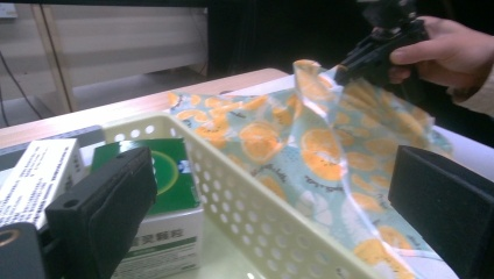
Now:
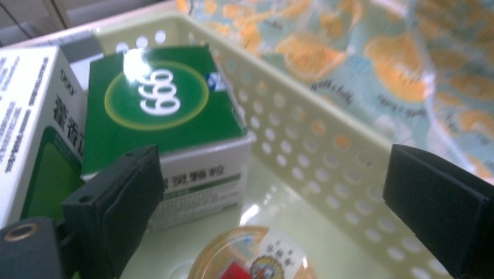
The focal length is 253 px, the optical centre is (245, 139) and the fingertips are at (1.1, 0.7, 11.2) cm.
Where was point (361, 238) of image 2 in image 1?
out of view
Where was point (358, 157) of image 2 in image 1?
[283, 227]
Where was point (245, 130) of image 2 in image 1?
[198, 203]
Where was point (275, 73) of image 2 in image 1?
[228, 162]
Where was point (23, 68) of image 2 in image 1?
[50, 154]
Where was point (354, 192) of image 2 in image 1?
[284, 255]
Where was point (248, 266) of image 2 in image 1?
out of view
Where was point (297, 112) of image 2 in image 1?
[243, 191]
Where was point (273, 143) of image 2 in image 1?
[228, 214]
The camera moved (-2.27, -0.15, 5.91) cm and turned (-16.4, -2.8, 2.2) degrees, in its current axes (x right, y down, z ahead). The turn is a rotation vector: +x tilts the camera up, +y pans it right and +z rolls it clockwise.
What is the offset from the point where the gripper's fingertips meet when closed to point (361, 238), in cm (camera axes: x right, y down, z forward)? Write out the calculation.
Same point in image 1: out of view, so can't triangulate
Depth ~ 16.3 cm
Right of the camera = (x - centre x) * depth / focal length = (361 - 245) * 16.3 / 253 = 7.5 cm
Down from the camera = (y - centre y) * depth / focal length = (238 - 139) * 16.3 / 253 = 6.4 cm
Offset = (right, down, depth) - fingertips = (7.5, 6.4, 16.3) - (1.1, 0.7, 11.2) = (6.4, 5.7, 5.1) cm
Between the fingers? no
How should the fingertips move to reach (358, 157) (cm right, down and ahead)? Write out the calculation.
Same point in image 1: (283, 227)
Lens distortion: small
With the camera's turn undone = (283, 227) rotated by (16.4, 2.8, -2.2) degrees = (295, 150)
Parallax in x = 295 - 358 = -63 px
Pixels from centre = 295 - 245 = 50 px
Depth = (focal length * move right - pixels from centre * move ahead) / parallax = (253 * (-2.27) - 50 * 5.91) / (-63) = (-574.31 - 295.5) / (-63) = -869.81 / (-63) = 13.8 cm
Right of the camera = (x - centre x) * depth / focal length = (358 - 245) * 13.8 / 253 = 6.2 cm
Down from the camera = (y - centre y) * depth / focal length = (157 - 139) * 13.8 / 253 = 1.0 cm
Offset = (right, down, depth) - fingertips = (6.2, 1.0, 13.8) - (1.1, 0.7, 11.2) = (5.1, 0.3, 2.6) cm
Between the fingers? no
